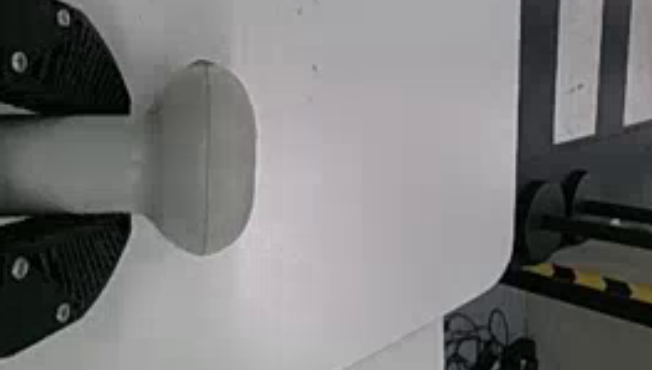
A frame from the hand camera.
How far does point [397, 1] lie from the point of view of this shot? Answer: 319 millimeters.
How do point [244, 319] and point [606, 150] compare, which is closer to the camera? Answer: Point [244, 319].
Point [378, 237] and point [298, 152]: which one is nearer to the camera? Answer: Point [298, 152].
